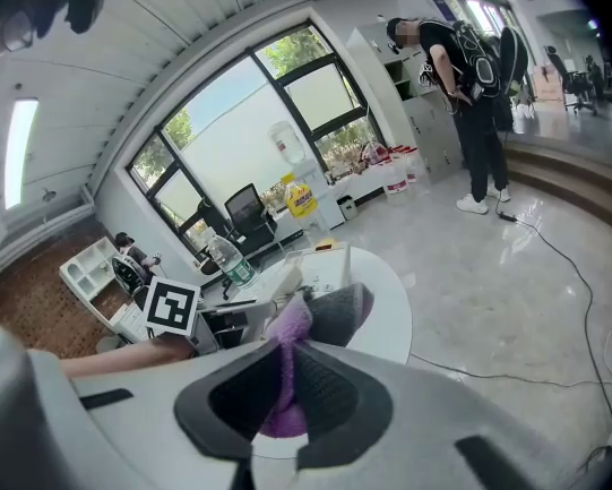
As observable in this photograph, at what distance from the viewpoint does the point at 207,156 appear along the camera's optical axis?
211.2 cm

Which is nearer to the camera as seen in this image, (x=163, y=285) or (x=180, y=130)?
(x=163, y=285)

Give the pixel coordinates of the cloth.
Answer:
(287, 351)

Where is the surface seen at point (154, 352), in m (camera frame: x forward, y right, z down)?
(0.145, -0.194, 0.139)

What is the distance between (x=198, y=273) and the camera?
2607mm

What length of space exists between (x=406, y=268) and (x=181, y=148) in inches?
124.37

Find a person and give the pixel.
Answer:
[471, 96]

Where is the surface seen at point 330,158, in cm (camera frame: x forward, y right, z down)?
(228.5, 36.4, -121.1)

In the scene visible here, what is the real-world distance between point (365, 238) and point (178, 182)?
283.7cm

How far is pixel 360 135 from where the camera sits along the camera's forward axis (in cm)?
216.5

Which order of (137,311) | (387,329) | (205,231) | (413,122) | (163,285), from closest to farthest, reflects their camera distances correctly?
(163,285)
(387,329)
(205,231)
(413,122)
(137,311)

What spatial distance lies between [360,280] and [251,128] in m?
2.533

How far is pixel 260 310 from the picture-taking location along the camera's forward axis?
0.240 meters

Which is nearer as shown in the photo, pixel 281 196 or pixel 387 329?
pixel 387 329

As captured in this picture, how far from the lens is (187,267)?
2.527m

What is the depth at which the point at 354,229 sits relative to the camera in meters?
1.864

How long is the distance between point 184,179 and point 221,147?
784mm

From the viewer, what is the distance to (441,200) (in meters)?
1.447

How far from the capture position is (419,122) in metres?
1.435
